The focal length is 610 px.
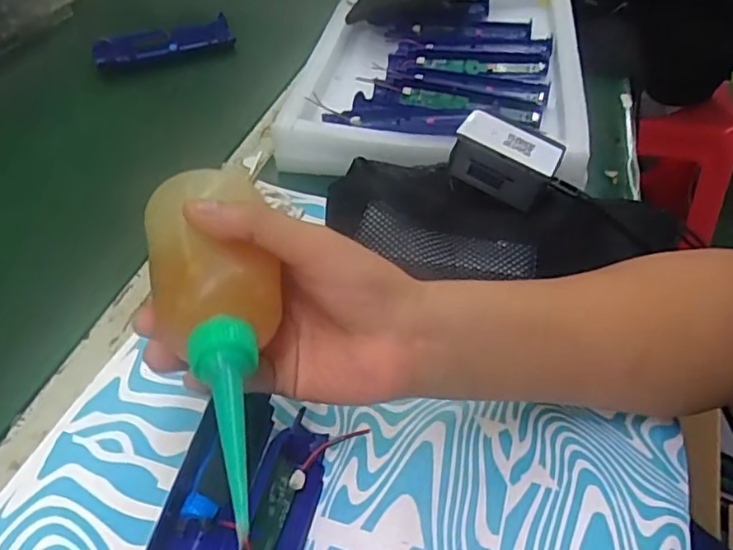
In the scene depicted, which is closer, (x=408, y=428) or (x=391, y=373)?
(x=391, y=373)

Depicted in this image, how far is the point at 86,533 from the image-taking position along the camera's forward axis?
34.1 centimetres

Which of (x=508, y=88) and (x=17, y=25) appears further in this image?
(x=17, y=25)

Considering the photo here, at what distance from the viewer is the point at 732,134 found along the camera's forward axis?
4.082 ft

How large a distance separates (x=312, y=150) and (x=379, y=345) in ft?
0.972

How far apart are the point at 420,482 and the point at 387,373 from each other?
0.269ft

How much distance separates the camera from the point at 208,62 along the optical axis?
0.825 meters

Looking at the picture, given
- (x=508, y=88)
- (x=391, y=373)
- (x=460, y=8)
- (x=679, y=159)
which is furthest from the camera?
(x=679, y=159)

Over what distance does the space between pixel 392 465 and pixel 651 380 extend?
0.160 m

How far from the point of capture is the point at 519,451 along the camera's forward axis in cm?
37.2

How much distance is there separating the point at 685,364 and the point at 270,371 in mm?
238

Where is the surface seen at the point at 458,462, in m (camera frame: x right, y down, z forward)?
(0.055, 0.111, 0.367)

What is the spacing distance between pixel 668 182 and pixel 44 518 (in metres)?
1.328

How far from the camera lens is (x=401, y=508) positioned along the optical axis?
34.7cm

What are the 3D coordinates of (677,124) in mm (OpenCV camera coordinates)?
(634, -306, 1208)

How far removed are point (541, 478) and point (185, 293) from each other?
22.6 centimetres

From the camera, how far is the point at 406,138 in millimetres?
541

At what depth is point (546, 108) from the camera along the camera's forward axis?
60.1 cm

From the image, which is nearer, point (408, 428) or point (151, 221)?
point (151, 221)

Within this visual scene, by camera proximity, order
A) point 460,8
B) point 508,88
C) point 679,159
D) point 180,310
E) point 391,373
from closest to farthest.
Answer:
point 180,310 → point 391,373 → point 508,88 → point 460,8 → point 679,159

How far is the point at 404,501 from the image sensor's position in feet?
1.148

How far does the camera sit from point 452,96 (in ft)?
1.953

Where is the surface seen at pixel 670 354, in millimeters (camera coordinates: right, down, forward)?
(177, 46, 350)
